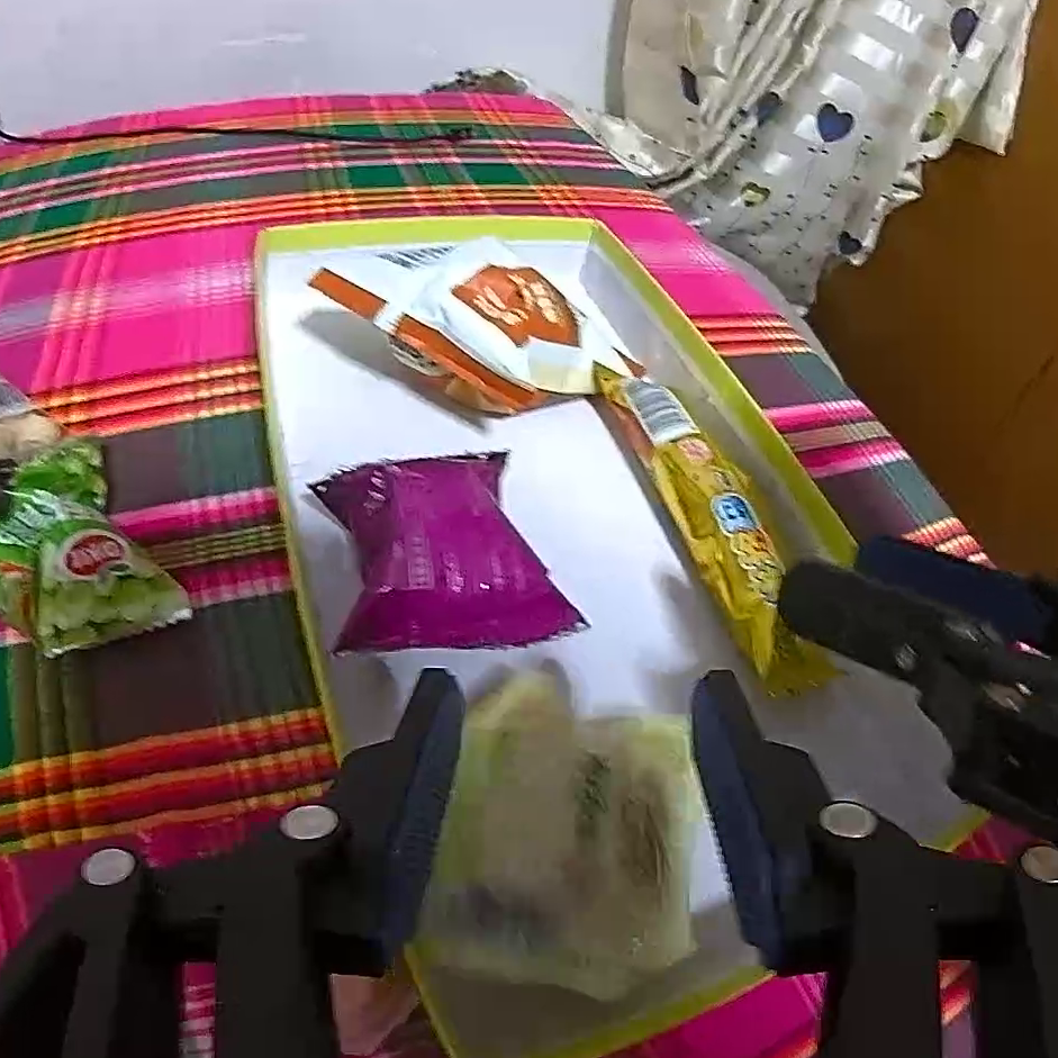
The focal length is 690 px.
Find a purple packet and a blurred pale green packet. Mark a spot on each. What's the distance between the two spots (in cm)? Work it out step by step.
Purple packet: at (450, 560), depth ≈ 16.3 cm
Blurred pale green packet: at (575, 852), depth ≈ 13.3 cm
Offset in the image plane ≈ 6.7 cm
Depth offset = 16.3 - 13.3 = 3.0 cm
Total distance = √(offset in the image plane² + depth offset²) = √(6.7² + 3.0²) = 7.3 cm
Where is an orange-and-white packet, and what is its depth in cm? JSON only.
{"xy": [496, 324], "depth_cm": 19.8}
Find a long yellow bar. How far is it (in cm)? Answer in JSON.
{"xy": [723, 526], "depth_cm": 20.1}
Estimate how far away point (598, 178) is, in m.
0.417
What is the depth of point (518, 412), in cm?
24.0
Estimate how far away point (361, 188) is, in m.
0.341
